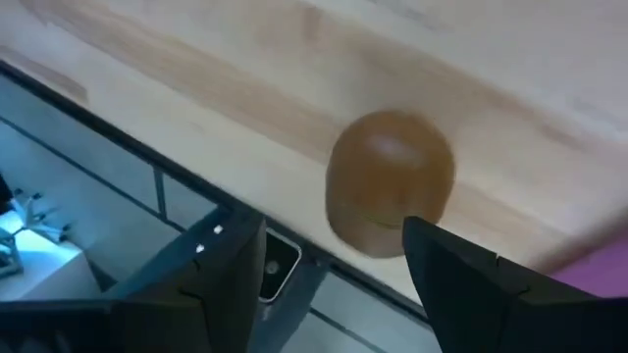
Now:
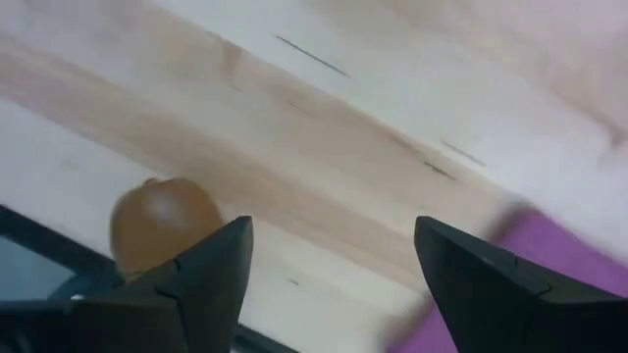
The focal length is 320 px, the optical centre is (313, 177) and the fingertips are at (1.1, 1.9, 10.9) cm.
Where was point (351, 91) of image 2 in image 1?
[435, 44]
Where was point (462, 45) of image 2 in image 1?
out of view
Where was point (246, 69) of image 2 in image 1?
[326, 29]
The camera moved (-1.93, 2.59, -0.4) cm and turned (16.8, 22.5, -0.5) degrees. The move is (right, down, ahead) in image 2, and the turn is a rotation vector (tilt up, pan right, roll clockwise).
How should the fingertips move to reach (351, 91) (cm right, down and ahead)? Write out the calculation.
Match in image 1: (435, 44)
Lens distortion: small
With the camera's turn undone = (435, 44) rotated by (-16.8, -22.5, 0.5) degrees = (300, 151)
Disparity in y = 151 - 91 = 60 px
Pixels from centre = 151 - 177 = -26 px
Depth = (focal length * move down - pixels from centre * move ahead) / disparity = (320 * 2.59 - (-26) * (-0.4)) / 60 = (828.8 - 10.4) / 60 = 818.4 / 60 = 13.6 cm
Right of the camera = (x - centre x) * depth / focal length = (351 - 313) * 13.6 / 320 = 1.6 cm
Down from the camera = (y - centre y) * depth / focal length = (91 - 177) * 13.6 / 320 = -3.7 cm
From the fingertips = (right, down, depth) - fingertips = (1.6, -3.7, 13.6) - (1.1, 1.9, 10.9) = (0.5, -5.6, 2.7) cm
Would closing now pinch that exact spot? no
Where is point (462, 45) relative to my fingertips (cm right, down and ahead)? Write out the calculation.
Match in image 1: out of view, so can't triangulate
Estimated depth: about 13.5 cm
Right of the camera = (x - centre x) * depth / focal length = (462 - 313) * 13.5 / 320 = 6.3 cm
Down from the camera = (y - centre y) * depth / focal length = (45 - 177) * 13.5 / 320 = -5.6 cm
From the fingertips = (right, down, depth) - fingertips = (6.3, -5.6, 13.5) - (1.1, 1.9, 10.9) = (5.2, -7.5, 2.6) cm
Would closing now pinch that exact spot? no
